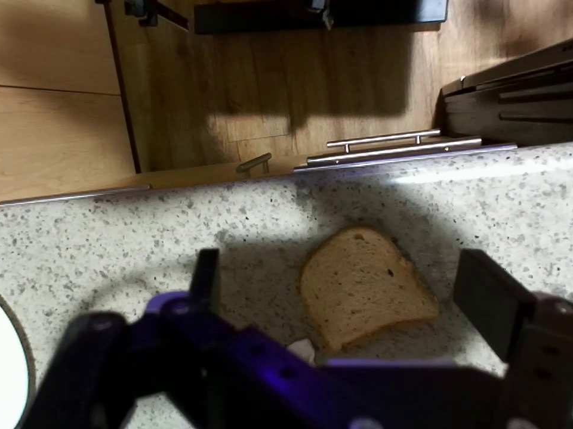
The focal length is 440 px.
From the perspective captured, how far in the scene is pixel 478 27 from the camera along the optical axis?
1033 mm

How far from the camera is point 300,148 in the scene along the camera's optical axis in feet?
4.083

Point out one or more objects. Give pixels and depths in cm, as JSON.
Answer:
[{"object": "speckled stone counter", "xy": [251, 220], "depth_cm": 37.3}]

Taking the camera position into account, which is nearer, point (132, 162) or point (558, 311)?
point (558, 311)

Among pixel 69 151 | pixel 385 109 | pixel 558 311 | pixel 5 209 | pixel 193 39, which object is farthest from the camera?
pixel 193 39

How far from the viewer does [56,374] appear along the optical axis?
3.42 inches

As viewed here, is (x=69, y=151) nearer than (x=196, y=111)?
Yes

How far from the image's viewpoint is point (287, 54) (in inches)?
46.30

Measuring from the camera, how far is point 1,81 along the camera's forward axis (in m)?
0.779

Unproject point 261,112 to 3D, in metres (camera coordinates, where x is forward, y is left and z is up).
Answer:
(1.246, 0.074, 0.292)

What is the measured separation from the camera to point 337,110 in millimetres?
1187

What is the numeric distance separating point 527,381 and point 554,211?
288 millimetres

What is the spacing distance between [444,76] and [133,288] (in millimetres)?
935

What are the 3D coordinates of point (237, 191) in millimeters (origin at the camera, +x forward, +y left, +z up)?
(372, 42, 20)

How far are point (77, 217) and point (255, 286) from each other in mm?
183

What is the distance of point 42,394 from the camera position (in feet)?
0.268

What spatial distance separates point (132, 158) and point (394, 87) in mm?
746

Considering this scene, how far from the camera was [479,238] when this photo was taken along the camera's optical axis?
0.342 m
